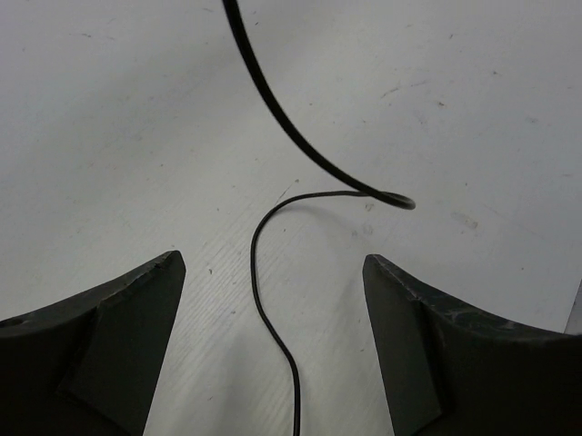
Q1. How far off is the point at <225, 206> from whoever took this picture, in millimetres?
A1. Approximately 224 millimetres.

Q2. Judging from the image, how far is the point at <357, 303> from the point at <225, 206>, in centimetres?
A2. Approximately 10.1 centimetres.

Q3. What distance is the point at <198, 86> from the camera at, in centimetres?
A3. Approximately 29.7 centimetres.

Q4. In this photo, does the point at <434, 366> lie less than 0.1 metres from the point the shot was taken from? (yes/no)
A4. Yes.

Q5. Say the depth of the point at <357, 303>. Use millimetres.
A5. Approximately 179 millimetres.

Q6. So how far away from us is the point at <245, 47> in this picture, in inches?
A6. Approximately 12.2 inches.

